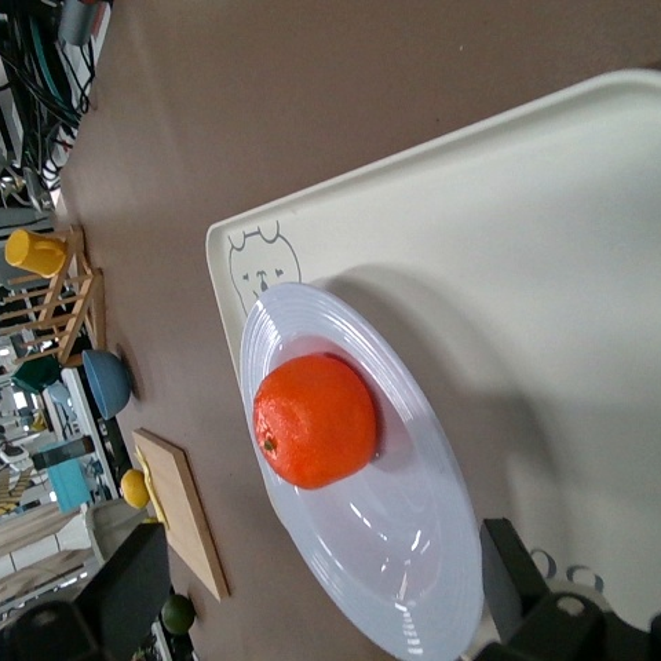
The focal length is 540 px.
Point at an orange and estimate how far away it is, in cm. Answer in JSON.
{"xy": [318, 420], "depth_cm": 27.0}
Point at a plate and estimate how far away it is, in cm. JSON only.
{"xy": [400, 552], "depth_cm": 33.5}
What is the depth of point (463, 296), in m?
0.230
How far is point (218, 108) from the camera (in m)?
0.380
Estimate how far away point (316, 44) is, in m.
0.270
